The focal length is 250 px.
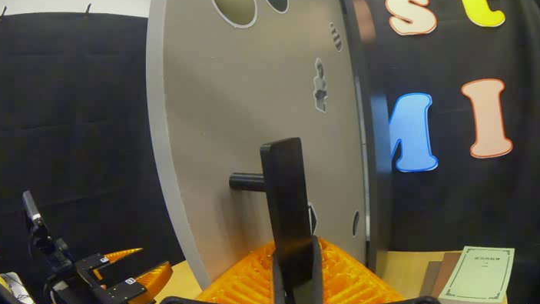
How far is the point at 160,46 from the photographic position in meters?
0.092

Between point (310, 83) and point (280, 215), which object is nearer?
point (280, 215)

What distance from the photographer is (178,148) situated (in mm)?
101

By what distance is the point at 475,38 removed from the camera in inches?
20.59

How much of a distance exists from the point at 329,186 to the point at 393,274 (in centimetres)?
60.6

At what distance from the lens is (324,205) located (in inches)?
9.20

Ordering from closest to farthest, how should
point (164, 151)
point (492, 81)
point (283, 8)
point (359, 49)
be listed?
1. point (164, 151)
2. point (283, 8)
3. point (359, 49)
4. point (492, 81)

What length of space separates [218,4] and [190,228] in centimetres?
13.7

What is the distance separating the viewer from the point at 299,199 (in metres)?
0.119

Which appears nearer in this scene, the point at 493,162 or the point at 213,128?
the point at 213,128

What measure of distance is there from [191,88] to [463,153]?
33.15 inches

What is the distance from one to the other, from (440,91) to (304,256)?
810 mm

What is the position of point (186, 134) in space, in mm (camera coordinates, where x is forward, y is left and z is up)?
(105, 38, 8)

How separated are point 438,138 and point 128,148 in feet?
3.894

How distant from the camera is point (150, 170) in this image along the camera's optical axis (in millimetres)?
986

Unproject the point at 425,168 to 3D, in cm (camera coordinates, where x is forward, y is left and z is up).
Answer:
(70.8, -52.1, -7.1)

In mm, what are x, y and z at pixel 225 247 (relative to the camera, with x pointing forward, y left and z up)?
(117, 24, -56)

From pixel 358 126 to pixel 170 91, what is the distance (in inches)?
13.02

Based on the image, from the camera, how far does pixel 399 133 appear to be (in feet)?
2.450

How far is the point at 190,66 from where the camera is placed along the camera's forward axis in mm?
105

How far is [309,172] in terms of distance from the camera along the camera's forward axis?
8.23 inches

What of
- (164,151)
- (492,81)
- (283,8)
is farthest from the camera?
(492,81)

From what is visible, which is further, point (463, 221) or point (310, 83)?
point (463, 221)
